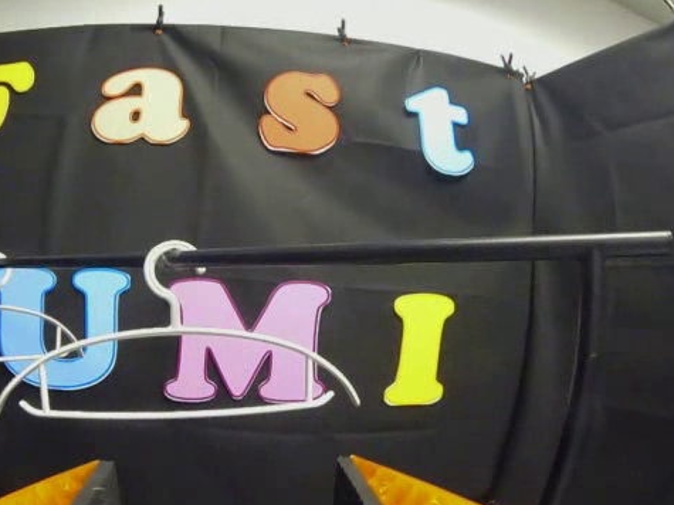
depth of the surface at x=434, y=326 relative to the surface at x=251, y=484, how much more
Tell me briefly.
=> That's about 8.1 inches.
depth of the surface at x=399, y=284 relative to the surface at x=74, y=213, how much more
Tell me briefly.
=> That's about 8.4 inches.
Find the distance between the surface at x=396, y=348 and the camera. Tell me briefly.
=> Roughly 41.9 inches.
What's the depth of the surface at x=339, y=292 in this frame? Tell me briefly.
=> Depth: 41.1 inches.
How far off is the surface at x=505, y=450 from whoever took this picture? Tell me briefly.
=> Its depth is about 44.2 inches.
